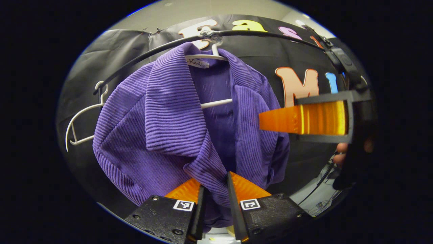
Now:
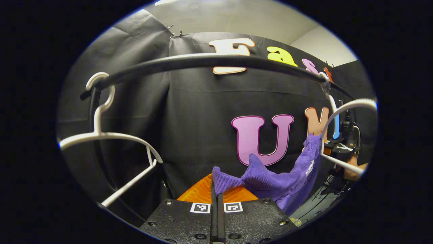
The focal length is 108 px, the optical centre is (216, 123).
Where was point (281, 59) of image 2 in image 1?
[248, 29]
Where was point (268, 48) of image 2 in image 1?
[233, 23]
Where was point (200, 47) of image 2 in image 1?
[172, 37]
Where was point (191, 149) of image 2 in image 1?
hidden
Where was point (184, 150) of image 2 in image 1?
hidden
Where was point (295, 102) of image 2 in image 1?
[265, 63]
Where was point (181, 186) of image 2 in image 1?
hidden
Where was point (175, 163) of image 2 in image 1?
hidden
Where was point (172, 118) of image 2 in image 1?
hidden
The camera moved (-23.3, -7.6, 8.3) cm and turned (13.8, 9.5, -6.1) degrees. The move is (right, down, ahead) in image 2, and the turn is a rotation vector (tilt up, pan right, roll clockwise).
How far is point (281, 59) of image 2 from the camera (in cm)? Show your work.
Same point in image 1: (248, 29)
Lens distortion: too large to triangulate
Estimated depth: about 48.7 cm
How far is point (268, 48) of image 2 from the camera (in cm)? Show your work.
Same point in image 1: (233, 23)
Lens distortion: too large to triangulate
Estimated depth: about 49.7 cm
